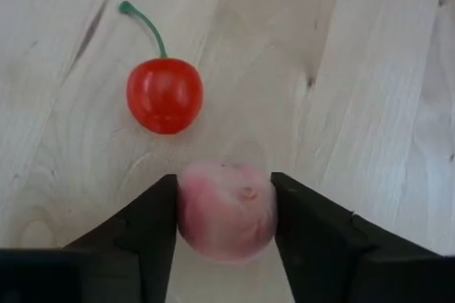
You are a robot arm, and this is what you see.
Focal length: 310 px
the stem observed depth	0.119 m.
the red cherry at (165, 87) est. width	0.025 m.
